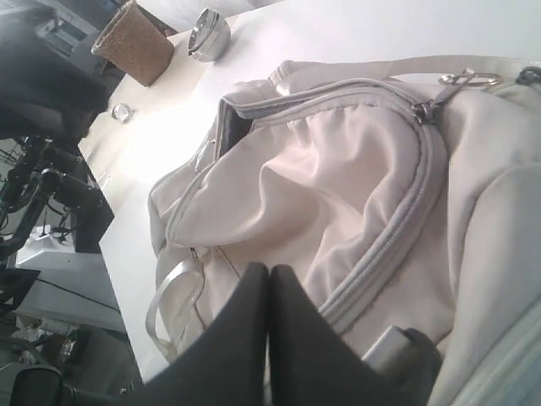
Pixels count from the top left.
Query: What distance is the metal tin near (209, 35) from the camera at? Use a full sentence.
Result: Looking through the camera, the metal tin near (209, 35) is about 1082 mm away.
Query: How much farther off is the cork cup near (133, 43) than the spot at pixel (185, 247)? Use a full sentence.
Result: The range offset of the cork cup near (133, 43) beyond the spot at pixel (185, 247) is 1142 mm.
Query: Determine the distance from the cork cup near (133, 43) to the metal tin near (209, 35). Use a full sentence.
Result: The cork cup near (133, 43) and the metal tin near (209, 35) sit about 655 mm from each other.
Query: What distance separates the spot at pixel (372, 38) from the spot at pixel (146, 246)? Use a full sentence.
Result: A string stretched from the spot at pixel (372, 38) to the spot at pixel (146, 246) would measure 604 mm.
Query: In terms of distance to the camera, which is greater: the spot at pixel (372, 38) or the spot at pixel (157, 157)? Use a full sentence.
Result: When the spot at pixel (372, 38) and the spot at pixel (157, 157) are compared by camera distance, the farther is the spot at pixel (157, 157).
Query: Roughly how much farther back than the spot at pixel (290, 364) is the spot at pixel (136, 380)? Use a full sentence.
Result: Along the depth axis, the spot at pixel (136, 380) lies beyond the spot at pixel (290, 364) by 567 mm.
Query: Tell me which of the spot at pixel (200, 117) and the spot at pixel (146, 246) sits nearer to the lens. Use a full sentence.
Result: Of the spot at pixel (146, 246) and the spot at pixel (200, 117), the one nearer the lens is the spot at pixel (146, 246).
